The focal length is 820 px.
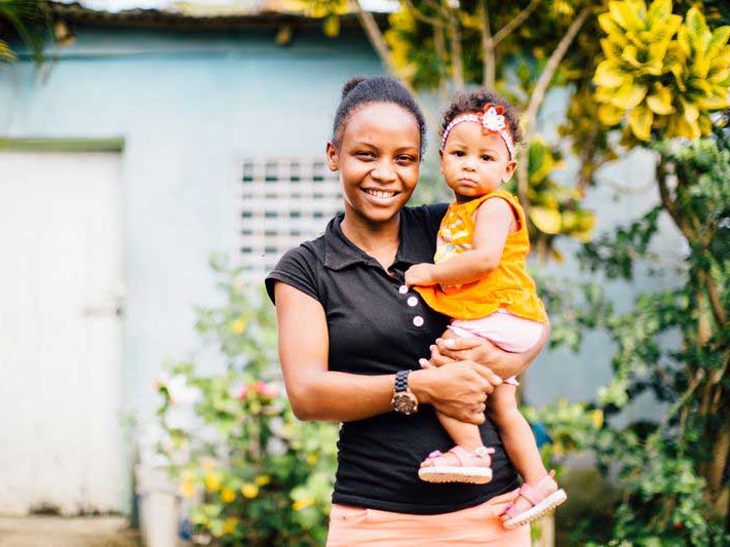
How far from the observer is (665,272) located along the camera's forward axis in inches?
198

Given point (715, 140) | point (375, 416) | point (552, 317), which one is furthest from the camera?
point (552, 317)

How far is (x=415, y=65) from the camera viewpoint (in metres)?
4.51

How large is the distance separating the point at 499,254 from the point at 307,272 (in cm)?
48

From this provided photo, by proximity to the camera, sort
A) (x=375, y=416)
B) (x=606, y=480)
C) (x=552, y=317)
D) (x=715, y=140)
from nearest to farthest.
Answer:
1. (x=375, y=416)
2. (x=715, y=140)
3. (x=552, y=317)
4. (x=606, y=480)

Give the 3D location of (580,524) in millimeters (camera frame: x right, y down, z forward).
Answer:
(1101, 1285, 4200)

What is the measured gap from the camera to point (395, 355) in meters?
1.95

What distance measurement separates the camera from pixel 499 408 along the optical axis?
2088mm

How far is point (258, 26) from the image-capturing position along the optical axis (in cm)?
527

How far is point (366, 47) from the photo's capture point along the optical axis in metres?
5.36

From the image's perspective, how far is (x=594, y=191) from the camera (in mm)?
5239

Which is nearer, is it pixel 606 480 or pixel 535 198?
pixel 535 198

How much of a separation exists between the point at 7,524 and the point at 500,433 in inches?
177

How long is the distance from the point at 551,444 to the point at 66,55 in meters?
3.97

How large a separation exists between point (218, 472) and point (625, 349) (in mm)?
2147

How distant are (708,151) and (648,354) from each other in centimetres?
102

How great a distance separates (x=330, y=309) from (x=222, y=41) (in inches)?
154

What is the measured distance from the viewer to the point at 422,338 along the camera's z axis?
1.97 m

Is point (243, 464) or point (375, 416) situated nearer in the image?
point (375, 416)

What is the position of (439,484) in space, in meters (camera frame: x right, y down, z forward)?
(0.18, 0.50, 1.94)

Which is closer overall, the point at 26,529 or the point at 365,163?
the point at 365,163

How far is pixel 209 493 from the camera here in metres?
4.64

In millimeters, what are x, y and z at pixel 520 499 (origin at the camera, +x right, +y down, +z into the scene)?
(382, 557, 2026)
